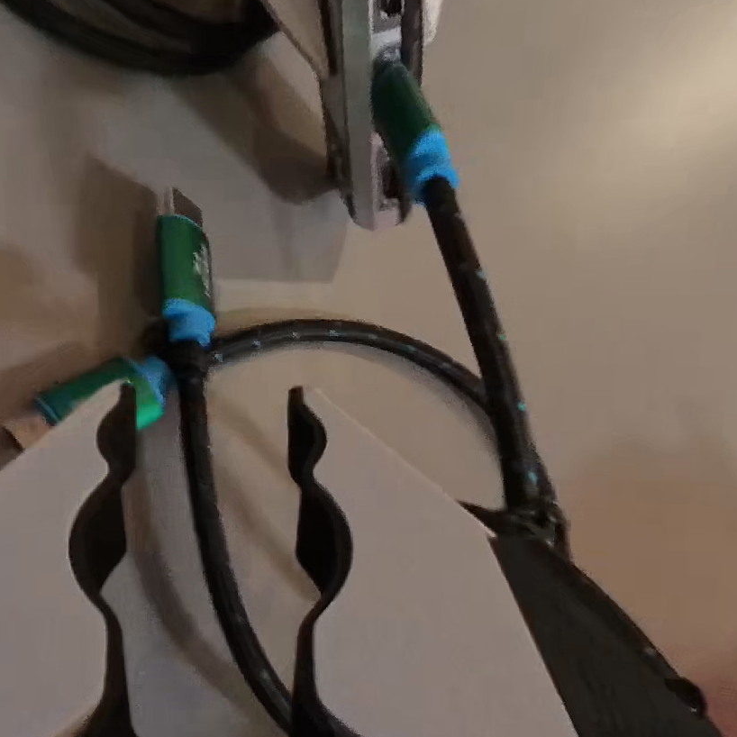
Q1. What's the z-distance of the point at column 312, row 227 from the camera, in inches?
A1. 9.3 in.

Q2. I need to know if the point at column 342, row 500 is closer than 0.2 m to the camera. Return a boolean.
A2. True

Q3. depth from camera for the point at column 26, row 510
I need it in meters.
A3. 0.090 m.

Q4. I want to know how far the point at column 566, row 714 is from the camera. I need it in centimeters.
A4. 7.3 cm.

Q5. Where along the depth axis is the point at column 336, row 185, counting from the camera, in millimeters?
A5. 246 mm.

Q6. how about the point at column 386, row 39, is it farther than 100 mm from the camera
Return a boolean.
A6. True

